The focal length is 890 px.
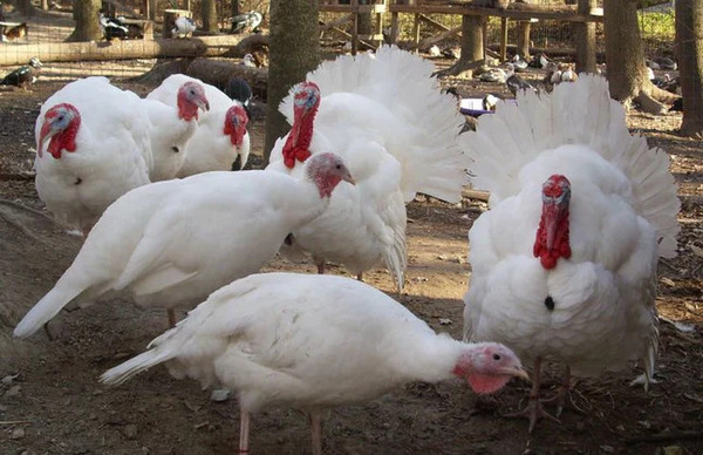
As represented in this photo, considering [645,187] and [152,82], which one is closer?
[645,187]

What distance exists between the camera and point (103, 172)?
5.75 metres

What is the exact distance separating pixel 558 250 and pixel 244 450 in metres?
1.72

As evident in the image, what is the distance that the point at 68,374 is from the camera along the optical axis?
4727mm

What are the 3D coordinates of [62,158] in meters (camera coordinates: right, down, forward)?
(-1.82, -0.43, 5.61)

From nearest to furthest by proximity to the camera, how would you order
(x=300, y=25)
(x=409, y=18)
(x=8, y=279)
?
(x=8, y=279) → (x=300, y=25) → (x=409, y=18)

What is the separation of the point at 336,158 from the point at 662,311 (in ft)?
8.93

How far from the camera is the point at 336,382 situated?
12.0 feet

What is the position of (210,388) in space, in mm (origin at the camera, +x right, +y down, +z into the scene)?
(-756, 863, 4754)

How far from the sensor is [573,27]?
22344 mm

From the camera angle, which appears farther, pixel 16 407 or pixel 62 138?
pixel 62 138

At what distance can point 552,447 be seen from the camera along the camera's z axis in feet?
14.8

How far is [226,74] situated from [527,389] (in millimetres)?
8907

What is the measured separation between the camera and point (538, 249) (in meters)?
4.24

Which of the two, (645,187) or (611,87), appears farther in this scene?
(611,87)

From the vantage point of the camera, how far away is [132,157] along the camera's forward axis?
6004 mm

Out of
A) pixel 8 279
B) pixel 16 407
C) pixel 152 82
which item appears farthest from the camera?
pixel 152 82

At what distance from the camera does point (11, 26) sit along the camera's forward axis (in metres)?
21.3

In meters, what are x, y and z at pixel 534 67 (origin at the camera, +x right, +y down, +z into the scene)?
(4.00, -3.48, 19.34)

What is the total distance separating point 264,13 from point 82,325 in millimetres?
20993

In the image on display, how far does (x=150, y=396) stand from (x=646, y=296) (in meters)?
2.60

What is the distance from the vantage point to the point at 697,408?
4930mm

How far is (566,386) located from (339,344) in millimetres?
1811
